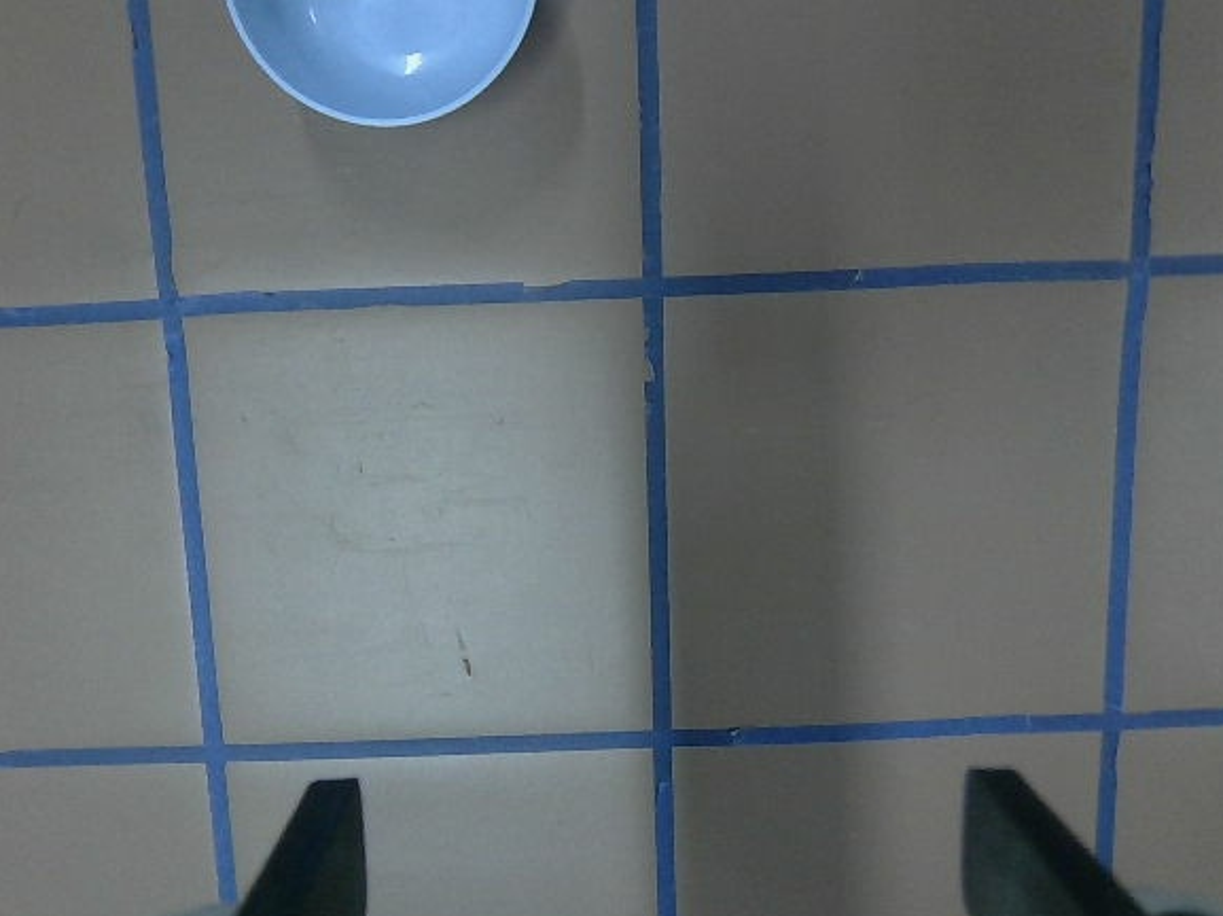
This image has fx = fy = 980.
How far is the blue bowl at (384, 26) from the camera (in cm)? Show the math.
Real span ≈ 12.2 cm
Opposite edges: (238, 28), (524, 28)
Span in pixels = 524 - 238 = 286 px
Depth = focal length × real span / span in pixels = 980 × 12.2 / 286 = 41.8 cm
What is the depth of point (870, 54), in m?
0.473
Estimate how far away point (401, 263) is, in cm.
48.9
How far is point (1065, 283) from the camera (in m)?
0.491
